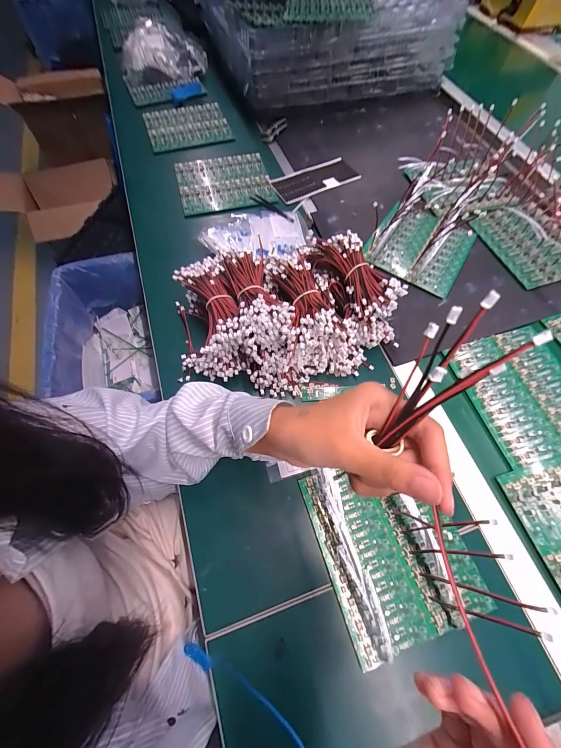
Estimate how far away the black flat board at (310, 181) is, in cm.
67.3
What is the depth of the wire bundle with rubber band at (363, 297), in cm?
46.6
